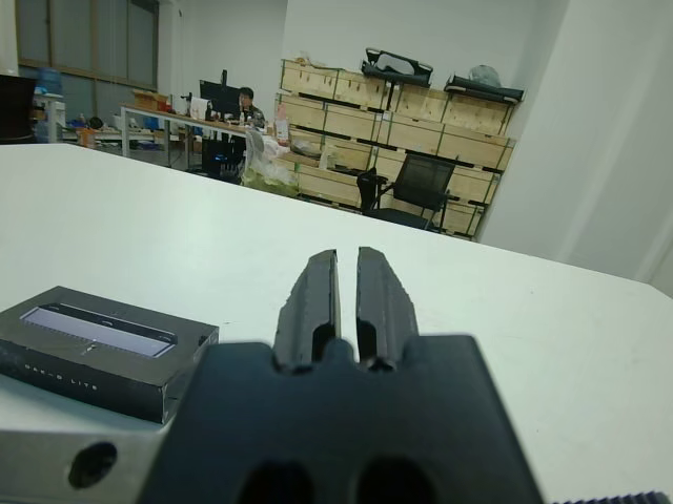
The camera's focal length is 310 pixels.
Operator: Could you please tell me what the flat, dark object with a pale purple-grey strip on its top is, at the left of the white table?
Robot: It is a small black box, apparently product packaging.
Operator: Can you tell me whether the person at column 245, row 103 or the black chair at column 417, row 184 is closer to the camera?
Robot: black chair
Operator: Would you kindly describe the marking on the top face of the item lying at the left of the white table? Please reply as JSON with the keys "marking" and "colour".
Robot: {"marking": "a long rectangular picture", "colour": "pale purple-grey"}
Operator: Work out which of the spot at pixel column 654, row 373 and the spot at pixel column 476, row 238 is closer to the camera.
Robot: spot at pixel column 654, row 373
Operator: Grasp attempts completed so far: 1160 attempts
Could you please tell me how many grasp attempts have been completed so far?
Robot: 1160 attempts
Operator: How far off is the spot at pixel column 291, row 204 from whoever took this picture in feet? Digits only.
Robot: 2
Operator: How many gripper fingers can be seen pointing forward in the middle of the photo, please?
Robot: There are two gripper fingers.
